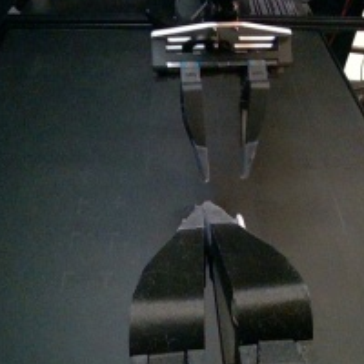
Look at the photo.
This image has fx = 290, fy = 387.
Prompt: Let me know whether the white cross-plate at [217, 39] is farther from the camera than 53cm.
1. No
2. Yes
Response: 1. No

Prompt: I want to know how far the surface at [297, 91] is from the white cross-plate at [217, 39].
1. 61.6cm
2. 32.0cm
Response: 2. 32.0cm

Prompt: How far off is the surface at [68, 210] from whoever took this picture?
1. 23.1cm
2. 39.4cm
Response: 2. 39.4cm

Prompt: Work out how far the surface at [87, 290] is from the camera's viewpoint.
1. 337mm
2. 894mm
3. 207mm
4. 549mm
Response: 1. 337mm

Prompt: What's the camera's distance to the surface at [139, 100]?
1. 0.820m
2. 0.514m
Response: 2. 0.514m

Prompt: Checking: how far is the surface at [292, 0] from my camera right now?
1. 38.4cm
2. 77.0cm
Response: 2. 77.0cm

